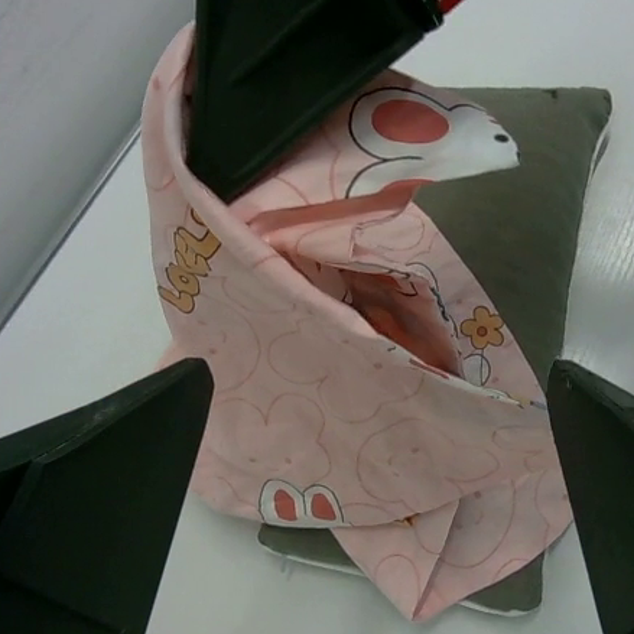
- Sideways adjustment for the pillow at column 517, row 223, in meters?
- Right 0.090 metres
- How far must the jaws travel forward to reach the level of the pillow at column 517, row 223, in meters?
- 0.215 metres
